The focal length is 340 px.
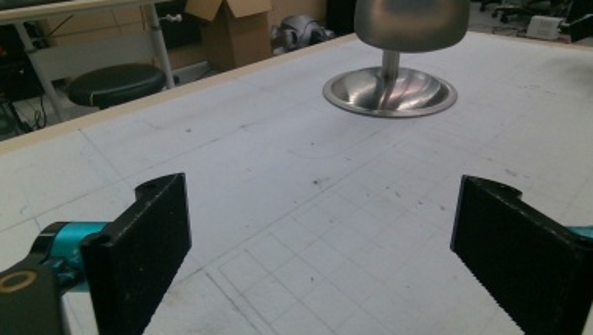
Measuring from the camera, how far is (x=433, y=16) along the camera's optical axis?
0.318 metres

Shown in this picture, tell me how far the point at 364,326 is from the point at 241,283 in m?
0.067

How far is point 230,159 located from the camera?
0.953ft

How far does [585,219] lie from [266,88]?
33.0cm

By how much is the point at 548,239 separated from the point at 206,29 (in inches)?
100.89

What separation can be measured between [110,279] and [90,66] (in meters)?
2.028

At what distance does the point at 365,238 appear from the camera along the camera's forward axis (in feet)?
0.685

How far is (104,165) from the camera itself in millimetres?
289

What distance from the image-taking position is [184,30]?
2513 millimetres

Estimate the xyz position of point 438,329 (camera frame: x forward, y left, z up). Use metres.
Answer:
(0.159, -0.066, -0.076)

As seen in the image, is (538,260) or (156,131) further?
(156,131)

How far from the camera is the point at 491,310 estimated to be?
16.5cm

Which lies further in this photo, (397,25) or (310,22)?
(310,22)

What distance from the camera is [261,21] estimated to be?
219.8 cm

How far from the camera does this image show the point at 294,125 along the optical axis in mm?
339

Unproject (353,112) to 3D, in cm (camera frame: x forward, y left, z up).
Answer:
(35.7, -5.8, 5.7)

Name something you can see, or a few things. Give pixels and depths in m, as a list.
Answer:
- desk [73,5]: 1.230 m

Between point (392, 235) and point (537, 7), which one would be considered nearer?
point (392, 235)
